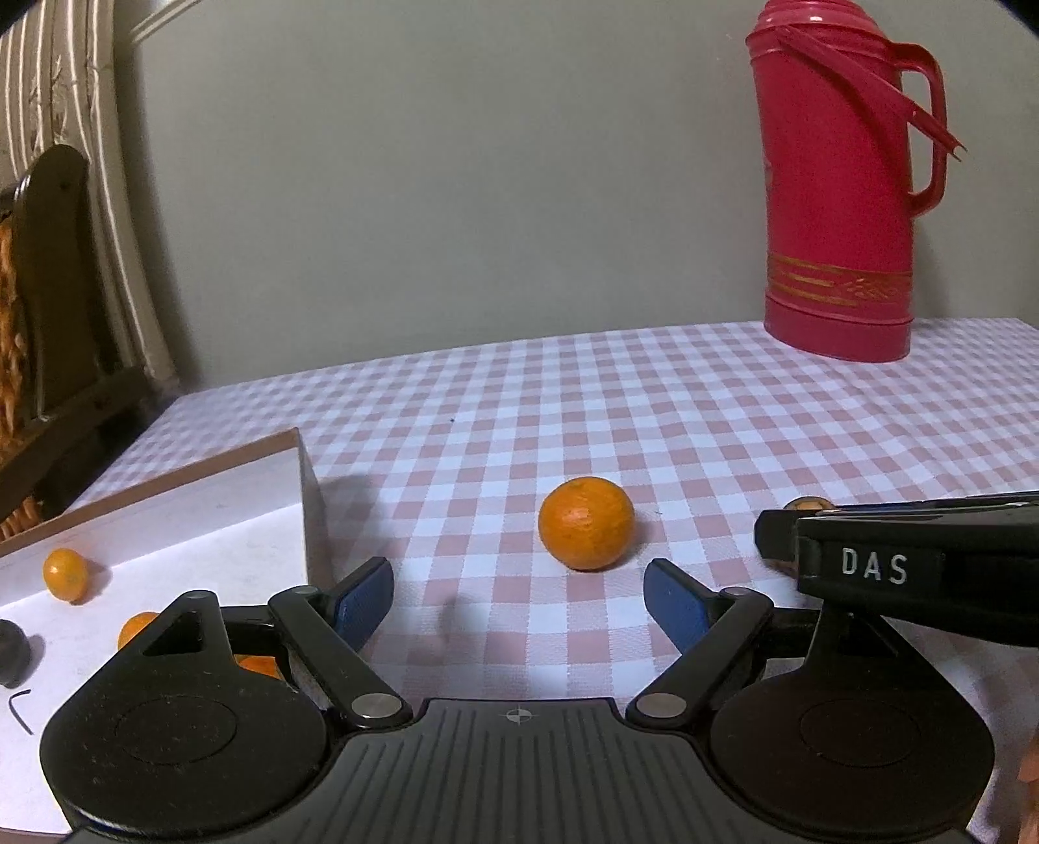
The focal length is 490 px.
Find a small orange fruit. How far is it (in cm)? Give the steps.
Location: (586, 520)
Edge pixels: (553, 556), (621, 488)
Apparent span = √((621 − 553)² + (556 − 488)²) = 96 px
Real span ≈ 3.8 cm
Depth = focal length × real span / apparent span = 490 × 3.8 / 96 = 19.4 cm
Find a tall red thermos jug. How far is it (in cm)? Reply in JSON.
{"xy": [835, 110], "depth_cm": 23.9}
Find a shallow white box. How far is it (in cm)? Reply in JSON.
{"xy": [232, 526], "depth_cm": 24.6}
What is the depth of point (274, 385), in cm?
47.0
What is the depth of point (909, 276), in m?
0.297
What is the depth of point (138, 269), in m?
0.447
